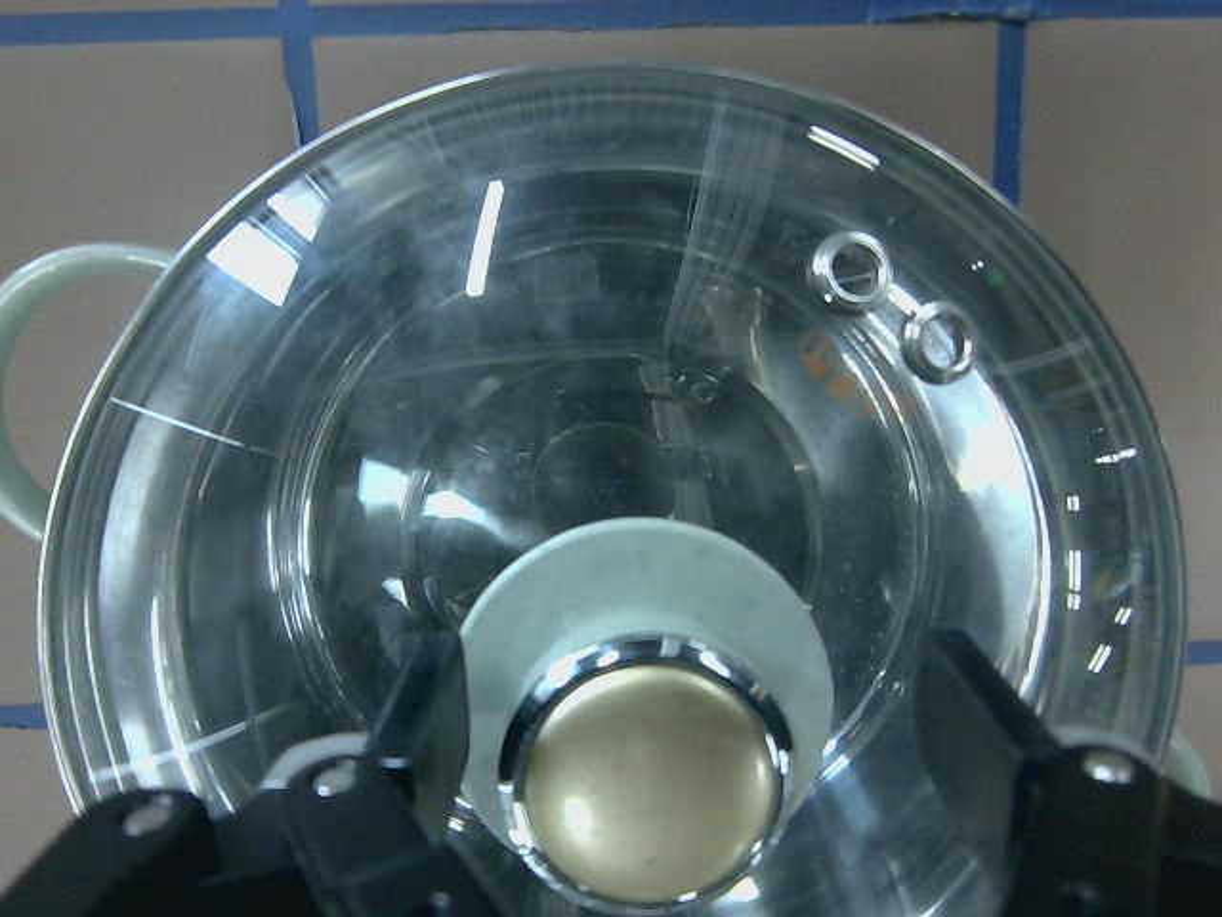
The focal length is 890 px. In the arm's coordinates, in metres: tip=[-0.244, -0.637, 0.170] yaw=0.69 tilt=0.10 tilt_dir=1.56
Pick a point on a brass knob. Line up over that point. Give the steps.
Brass knob: at (650, 767)
Where the gripper would land: (690, 672)
Offset right in the image ≈ -0.010 m
Offset up in the image ≈ -0.002 m
Image right, in the arm's axes = (cos(yaw), sin(yaw)) = (cos(0.69), sin(0.69)) = (0.771, 0.637)
Image up, in the arm's axes = (-sin(yaw), cos(yaw)) = (-0.637, 0.771)
Move = offset right × image right + offset up × image up = -0.010 × (0.771, 0.637) + (-0.002) × (-0.637, 0.771) = (-0.006, -0.008) m
Goal = tip + move = (-0.244, -0.637) + (-0.006, -0.008) = (-0.250, -0.645) m
Length of the move = √((-0.006)² + (-0.008)²) = 0.010 m
Lined up before moving (within 0.02 m)? 0.010 < 0.02, so yes
